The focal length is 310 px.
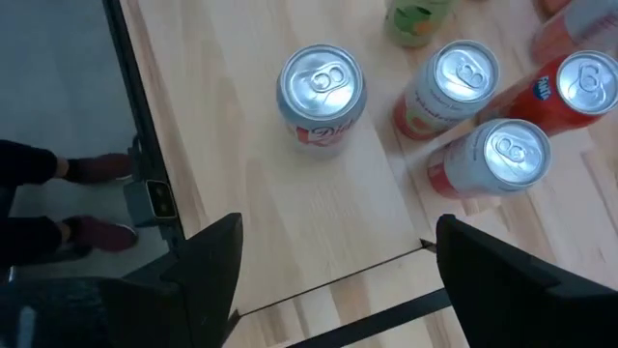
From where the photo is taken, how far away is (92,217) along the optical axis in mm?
1076

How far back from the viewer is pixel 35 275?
3.611ft

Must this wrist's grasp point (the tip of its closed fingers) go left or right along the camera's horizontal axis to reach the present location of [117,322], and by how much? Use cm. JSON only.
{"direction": "left", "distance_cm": 3.5}

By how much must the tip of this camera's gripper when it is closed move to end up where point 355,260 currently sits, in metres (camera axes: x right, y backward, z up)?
(0.032, -0.203, -0.067)

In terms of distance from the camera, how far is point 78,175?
1102mm

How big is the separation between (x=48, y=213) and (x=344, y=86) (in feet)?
4.618

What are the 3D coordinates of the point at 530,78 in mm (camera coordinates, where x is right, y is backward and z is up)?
(198, -280, 88)

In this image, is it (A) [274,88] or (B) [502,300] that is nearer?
(B) [502,300]

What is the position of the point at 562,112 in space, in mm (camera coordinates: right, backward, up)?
(209, -258, 52)

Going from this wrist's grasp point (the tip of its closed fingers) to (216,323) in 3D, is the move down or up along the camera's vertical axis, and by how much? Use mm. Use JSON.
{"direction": "down", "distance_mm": 18}

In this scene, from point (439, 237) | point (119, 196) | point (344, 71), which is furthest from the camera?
point (119, 196)

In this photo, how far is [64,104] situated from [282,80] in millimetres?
1472

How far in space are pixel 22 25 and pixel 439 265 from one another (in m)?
1.875

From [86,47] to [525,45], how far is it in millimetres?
1573

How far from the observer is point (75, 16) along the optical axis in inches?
51.87

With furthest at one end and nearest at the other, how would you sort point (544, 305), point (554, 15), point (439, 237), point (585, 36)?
1. point (554, 15)
2. point (585, 36)
3. point (439, 237)
4. point (544, 305)

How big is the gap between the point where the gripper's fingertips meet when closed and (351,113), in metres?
0.126

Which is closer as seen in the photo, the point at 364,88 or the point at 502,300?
the point at 502,300

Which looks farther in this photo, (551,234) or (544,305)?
(551,234)

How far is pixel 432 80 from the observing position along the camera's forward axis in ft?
0.859

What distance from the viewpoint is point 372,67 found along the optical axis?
38.4 centimetres

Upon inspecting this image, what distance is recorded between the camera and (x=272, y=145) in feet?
1.075

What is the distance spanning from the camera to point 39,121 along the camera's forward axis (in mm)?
1259

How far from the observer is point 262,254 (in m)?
0.312

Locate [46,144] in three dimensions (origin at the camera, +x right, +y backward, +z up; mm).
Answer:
(-1080, -1248, 125)

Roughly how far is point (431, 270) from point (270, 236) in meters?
0.187

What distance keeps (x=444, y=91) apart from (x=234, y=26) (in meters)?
0.234
